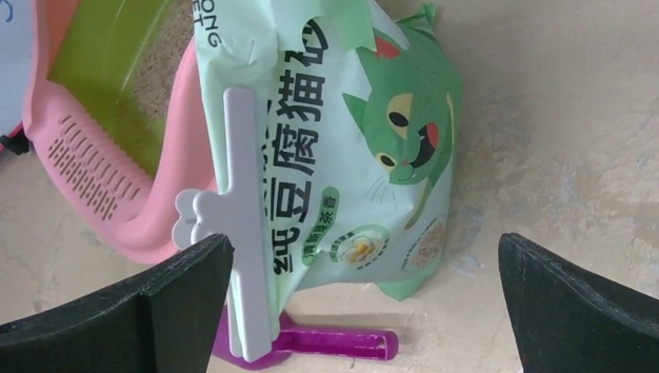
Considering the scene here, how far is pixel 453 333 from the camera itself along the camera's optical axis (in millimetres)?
369

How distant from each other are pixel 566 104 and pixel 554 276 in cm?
28.4

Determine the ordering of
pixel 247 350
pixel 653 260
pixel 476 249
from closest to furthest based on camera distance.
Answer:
pixel 247 350 < pixel 653 260 < pixel 476 249

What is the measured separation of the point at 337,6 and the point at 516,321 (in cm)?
18.5

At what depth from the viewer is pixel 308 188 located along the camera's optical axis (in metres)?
0.281

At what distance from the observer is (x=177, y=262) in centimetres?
11.6

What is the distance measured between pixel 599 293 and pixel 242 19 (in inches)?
8.22

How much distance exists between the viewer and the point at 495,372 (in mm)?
350

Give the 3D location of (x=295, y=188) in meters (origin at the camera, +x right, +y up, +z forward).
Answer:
(-0.020, -0.001, 0.282)

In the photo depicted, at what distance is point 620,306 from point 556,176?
28.5 centimetres

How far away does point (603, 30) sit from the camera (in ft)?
1.082

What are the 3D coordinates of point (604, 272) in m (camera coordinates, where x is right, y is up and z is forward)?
(0.203, -0.063, 0.318)

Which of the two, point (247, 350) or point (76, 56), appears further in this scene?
point (76, 56)

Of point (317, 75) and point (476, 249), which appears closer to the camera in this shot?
point (317, 75)

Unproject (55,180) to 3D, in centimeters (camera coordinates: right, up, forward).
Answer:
(-27.6, 0.6, 48.4)

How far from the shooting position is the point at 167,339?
10.5 cm

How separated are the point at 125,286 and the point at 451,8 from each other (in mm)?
367

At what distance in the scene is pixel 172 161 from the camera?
0.349 metres

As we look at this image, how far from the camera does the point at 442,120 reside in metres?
0.285

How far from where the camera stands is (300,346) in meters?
0.420

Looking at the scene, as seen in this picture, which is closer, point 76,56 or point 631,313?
point 631,313

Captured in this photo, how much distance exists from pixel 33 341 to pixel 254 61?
198 millimetres

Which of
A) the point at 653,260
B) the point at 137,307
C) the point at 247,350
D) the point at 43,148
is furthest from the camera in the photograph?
the point at 43,148
